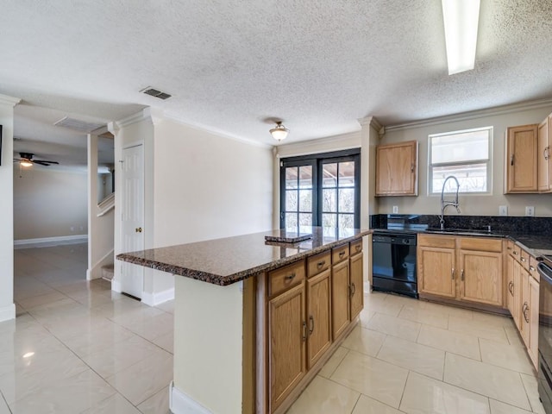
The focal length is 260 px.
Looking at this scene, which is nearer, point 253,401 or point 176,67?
point 253,401

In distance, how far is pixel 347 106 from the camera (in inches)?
126

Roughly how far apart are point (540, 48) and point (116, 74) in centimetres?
347

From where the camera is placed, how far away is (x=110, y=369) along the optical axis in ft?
6.53

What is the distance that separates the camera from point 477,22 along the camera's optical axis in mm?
1700

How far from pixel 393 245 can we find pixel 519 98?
216 cm

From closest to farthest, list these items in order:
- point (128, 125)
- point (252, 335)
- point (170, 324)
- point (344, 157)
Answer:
point (252, 335), point (170, 324), point (128, 125), point (344, 157)

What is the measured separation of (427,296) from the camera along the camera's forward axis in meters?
3.32

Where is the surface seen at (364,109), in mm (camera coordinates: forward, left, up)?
(3305, -1110, 1219)

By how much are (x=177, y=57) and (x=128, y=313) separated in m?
2.76

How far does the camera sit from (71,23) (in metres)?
1.70

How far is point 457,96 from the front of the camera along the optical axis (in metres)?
2.89

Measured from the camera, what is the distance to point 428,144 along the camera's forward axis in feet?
12.3

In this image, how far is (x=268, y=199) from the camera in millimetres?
5309

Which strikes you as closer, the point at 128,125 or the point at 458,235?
the point at 458,235

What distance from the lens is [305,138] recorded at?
15.6ft

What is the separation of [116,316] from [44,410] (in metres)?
1.42

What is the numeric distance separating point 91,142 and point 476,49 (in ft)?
17.5

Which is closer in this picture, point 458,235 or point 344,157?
point 458,235

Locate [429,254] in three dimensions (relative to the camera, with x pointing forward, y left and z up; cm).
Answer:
(325, -189, -59)

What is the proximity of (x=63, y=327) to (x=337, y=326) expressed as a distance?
107 inches

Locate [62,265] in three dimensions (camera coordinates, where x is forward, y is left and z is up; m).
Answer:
(5.34, 4.33, -1.18)

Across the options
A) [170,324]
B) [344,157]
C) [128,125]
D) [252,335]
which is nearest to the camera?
[252,335]
